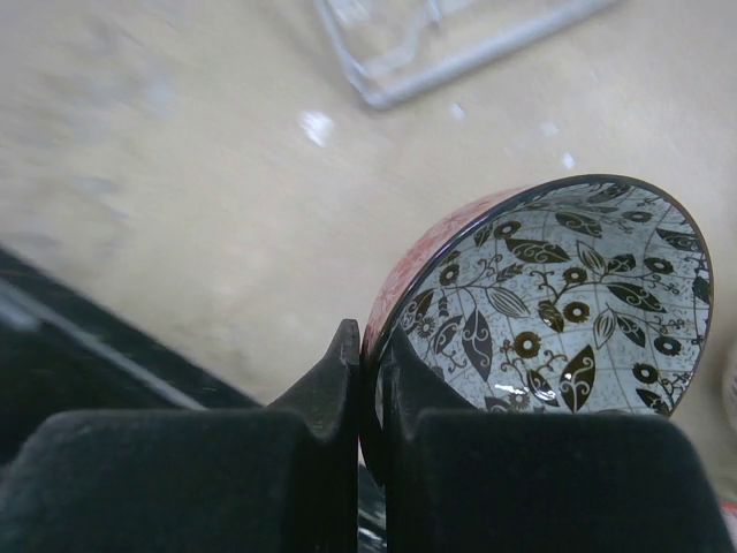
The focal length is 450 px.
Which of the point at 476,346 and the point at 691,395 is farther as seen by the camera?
the point at 691,395

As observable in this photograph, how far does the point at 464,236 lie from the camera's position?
0.105 meters

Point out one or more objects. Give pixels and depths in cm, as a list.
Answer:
- leaf-patterned bowl [553, 312]: 16.5 cm

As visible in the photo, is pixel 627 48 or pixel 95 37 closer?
pixel 627 48

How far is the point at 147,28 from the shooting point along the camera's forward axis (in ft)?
0.941

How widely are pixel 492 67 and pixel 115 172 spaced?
25.2 centimetres

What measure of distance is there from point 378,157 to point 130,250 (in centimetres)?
18.1

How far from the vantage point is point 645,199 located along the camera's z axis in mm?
131

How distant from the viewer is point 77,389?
0.317 meters

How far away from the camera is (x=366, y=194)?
0.280m

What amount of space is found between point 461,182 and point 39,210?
291mm

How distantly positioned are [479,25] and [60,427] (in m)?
0.288

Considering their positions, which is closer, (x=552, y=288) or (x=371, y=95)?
(x=552, y=288)

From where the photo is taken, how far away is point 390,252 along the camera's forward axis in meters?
0.282

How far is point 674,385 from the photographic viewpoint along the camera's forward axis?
0.502ft

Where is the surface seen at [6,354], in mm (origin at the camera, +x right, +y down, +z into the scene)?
(-258, 50, 311)

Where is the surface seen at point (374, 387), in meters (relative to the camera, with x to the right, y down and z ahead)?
(0.000, 0.026, 0.111)

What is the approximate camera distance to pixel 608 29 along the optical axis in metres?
0.250
